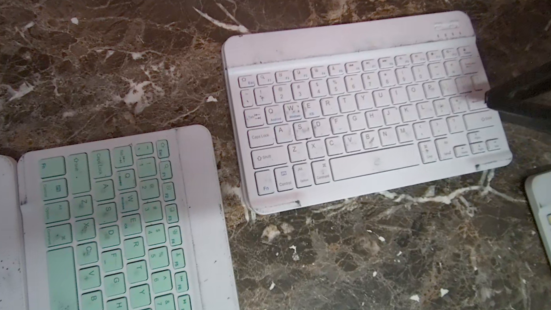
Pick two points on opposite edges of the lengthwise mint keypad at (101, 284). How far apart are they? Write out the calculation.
True size: about 10.0 cm
Endpoints: (49, 288), (188, 278)
Size in pixels = sqrt((188 - 49)^2 + (288 - 278)^2) = 139 px
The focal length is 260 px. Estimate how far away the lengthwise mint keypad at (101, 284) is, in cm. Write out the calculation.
Depth = focal length * true size / size in pixels = 260 * 10.0 / 139 = 18.7 cm
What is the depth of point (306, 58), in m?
0.247
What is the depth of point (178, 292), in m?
0.204
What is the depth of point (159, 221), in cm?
21.2
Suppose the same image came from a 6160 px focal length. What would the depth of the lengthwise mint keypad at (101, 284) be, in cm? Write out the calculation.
Depth = focal length * true size / size in pixels = 6160 * 10.0 / 139 = 443.2 cm
